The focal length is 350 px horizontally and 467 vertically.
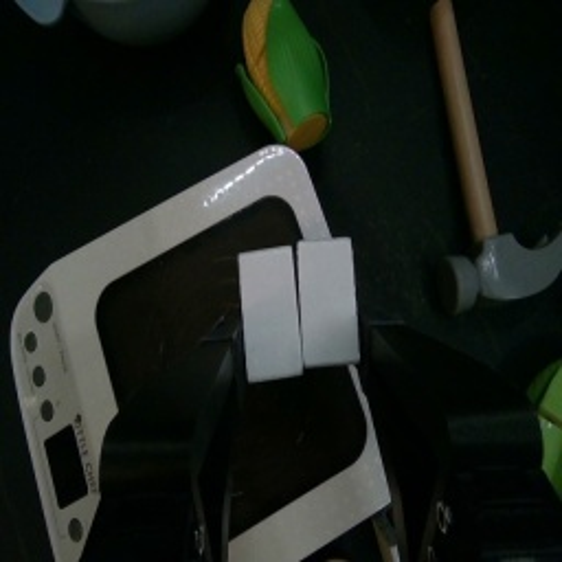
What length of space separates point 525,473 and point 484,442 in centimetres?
1.0

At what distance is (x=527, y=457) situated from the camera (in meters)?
0.072

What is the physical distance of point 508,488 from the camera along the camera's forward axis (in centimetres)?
7.0

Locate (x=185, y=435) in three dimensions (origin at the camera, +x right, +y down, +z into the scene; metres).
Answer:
(-0.020, 0.024, 0.071)

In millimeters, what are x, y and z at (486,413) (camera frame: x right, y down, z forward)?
(44, 22, 73)

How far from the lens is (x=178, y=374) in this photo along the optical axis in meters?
0.092

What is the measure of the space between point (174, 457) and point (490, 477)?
0.215 ft

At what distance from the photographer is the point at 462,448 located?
7.1 centimetres

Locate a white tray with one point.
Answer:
(132,264)

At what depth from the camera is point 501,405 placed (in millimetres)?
75

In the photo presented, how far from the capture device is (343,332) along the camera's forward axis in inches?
5.07

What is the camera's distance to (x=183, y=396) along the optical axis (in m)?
0.082

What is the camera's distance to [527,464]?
0.072 metres

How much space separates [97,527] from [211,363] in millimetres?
40
